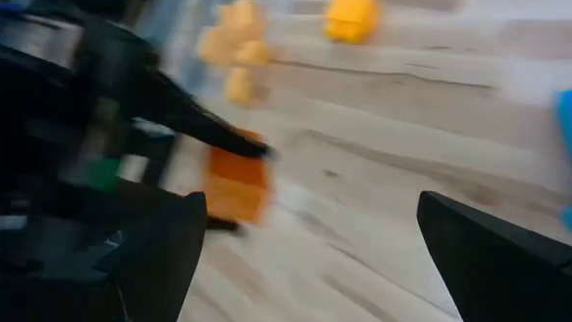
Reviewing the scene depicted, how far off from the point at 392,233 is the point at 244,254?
23.5 cm

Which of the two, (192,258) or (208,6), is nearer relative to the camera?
(192,258)

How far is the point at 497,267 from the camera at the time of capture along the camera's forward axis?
0.073 metres

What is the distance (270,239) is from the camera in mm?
466

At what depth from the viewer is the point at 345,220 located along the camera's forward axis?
39.8 centimetres

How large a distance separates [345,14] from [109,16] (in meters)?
0.357

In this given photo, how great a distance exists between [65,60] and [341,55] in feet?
1.253

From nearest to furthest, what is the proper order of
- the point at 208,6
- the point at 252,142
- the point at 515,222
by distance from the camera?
1. the point at 252,142
2. the point at 515,222
3. the point at 208,6

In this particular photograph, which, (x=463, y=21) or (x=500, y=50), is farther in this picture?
(x=463, y=21)

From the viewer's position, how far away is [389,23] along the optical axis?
1.350 ft

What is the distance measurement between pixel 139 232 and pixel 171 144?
61.3cm

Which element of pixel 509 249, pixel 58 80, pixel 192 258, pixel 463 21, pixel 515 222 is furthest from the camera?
pixel 463 21

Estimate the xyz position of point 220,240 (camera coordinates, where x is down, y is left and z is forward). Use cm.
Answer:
(13.2, 10.8, 53.1)

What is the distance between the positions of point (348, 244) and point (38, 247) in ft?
1.052

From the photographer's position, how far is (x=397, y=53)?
1.302 feet

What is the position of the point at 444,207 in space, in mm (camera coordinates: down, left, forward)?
(14, -46, 92)

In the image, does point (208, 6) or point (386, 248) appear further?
point (208, 6)

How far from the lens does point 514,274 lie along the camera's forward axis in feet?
0.225

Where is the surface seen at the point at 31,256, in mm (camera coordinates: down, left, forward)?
(39, 104, 131)

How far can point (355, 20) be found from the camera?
0.409 meters

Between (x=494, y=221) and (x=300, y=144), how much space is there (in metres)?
0.386

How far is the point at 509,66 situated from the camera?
316mm

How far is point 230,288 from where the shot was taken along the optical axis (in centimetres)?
49.5
